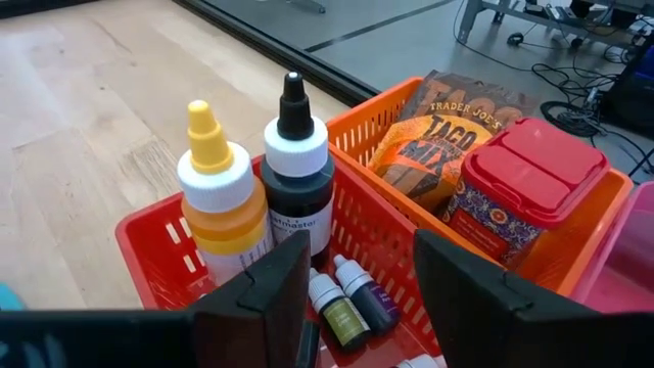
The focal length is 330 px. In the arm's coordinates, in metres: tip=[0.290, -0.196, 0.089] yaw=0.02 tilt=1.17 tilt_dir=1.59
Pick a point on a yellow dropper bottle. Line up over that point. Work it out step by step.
Yellow dropper bottle: pixel (220, 209)
Where the gripper would land: (349, 329)
Offset right in the image ~ -0.051 m
Offset up in the image ~ 0.016 m
Image right, in the arm's axes = (cos(yaw), sin(yaw)) = (cos(0.02), sin(0.02)) = (1.000, 0.020)
Image up, in the arm's axes = (-sin(yaw), cos(yaw)) = (-0.020, 1.000)
Move = offset right * image right + offset up * image up = -0.051 * (1.000, 0.020) + 0.016 * (-0.020, 1.000) = (-0.051, 0.015) m
Target = tip + move = (0.290, -0.196) + (-0.051, 0.015) = (0.239, -0.181) m
Length of the move = sqrt((-0.051)**2 + 0.015**2) = 0.053 m
Lined up before moving (within 0.02 m)? 0.053 >= 0.02, so no
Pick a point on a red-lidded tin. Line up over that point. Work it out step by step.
Red-lidded tin: pixel (521, 189)
Where the gripper would land: (349, 329)
Offset right in the image ~ 0.071 m
Offset up in the image ~ 0.033 m
Image right, in the arm's axes = (cos(yaw), sin(yaw)) = (cos(0.02), sin(0.02)) = (1.000, 0.020)
Image up, in the arm's axes = (-sin(yaw), cos(yaw)) = (-0.020, 1.000)
Move = offset right * image right + offset up * image up = 0.071 * (1.000, 0.020) + 0.033 * (-0.020, 1.000) = (0.070, 0.034) m
Target = tip + move = (0.290, -0.196) + (0.070, 0.034) = (0.360, -0.162) m
Length of the move = sqrt(0.070**2 + 0.034**2) = 0.078 m
Lined up before moving (within 0.02 m)? 0.078 >= 0.02, so no
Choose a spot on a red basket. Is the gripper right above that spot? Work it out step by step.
Red basket: pixel (154, 240)
Where the gripper would land: (349, 329)
Offset right in the image ~ -0.096 m
Offset up in the image ~ 0.032 m
Image right, in the arm's axes = (cos(yaw), sin(yaw)) = (cos(0.02), sin(0.02)) = (1.000, 0.020)
Image up, in the arm's axes = (-sin(yaw), cos(yaw)) = (-0.020, 1.000)
Move = offset right * image right + offset up * image up = -0.096 * (1.000, 0.020) + 0.032 * (-0.020, 1.000) = (-0.097, 0.030) m
Target = tip + move = (0.290, -0.196) + (-0.097, 0.030) = (0.193, -0.166) m
Length of the move = sqrt((-0.097)**2 + 0.030**2) = 0.102 m
Lined up (within 0.02 m)? 0.102 >= 0.02, so no
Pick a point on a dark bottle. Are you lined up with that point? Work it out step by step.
Dark bottle: pixel (297, 184)
Where the gripper would land: (349, 329)
Offset right in the image ~ -0.023 m
Offset up in the image ~ 0.036 m
Image right, in the arm's axes = (cos(yaw), sin(yaw)) = (cos(0.02), sin(0.02)) = (1.000, 0.020)
Image up, in the arm's axes = (-sin(yaw), cos(yaw)) = (-0.020, 1.000)
Move = offset right * image right + offset up * image up = -0.023 * (1.000, 0.020) + 0.036 * (-0.020, 1.000) = (-0.024, 0.036) m
Target = tip + move = (0.290, -0.196) + (-0.024, 0.036) = (0.266, -0.160) m
Length of the move = sqrt((-0.024)**2 + 0.036**2) = 0.043 m
Lined up (within 0.02 m)? 0.043 >= 0.02, so no
